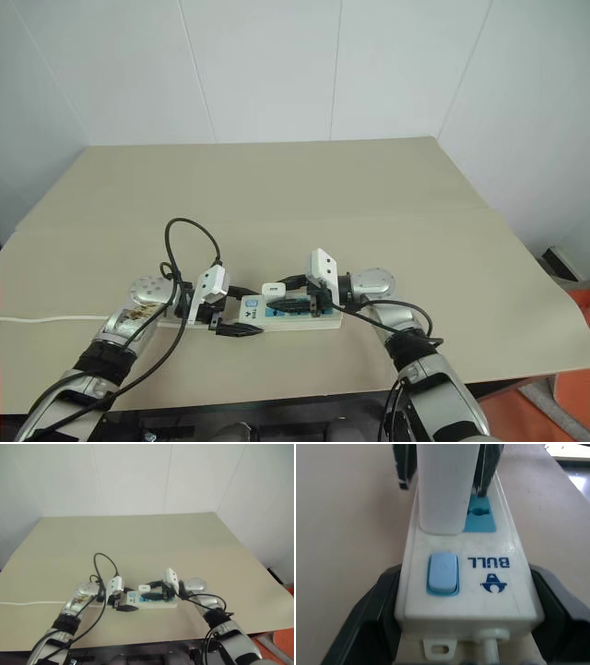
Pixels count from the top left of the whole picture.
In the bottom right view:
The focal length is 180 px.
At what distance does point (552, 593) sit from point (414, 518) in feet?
0.251

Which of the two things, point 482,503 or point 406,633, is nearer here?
point 406,633

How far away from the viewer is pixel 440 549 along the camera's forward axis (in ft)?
0.288

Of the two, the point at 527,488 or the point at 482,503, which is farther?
the point at 527,488

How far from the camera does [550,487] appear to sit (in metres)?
0.185

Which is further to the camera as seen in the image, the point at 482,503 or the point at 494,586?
the point at 482,503

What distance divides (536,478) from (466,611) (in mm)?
187

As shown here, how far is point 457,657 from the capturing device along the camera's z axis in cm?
9.0

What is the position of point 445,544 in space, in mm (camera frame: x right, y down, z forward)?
(1, -5, 90)

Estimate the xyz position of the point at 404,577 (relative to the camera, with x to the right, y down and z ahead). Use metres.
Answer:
(-0.016, 0.009, 0.077)

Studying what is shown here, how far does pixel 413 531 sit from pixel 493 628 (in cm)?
5.9

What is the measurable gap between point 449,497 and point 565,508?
0.142m

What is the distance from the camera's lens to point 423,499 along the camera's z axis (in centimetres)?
8.3

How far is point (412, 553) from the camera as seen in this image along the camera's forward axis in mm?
86

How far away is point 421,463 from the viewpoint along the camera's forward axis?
0.071 metres

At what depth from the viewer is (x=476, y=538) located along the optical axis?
93mm

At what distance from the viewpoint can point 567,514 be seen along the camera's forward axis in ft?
0.531
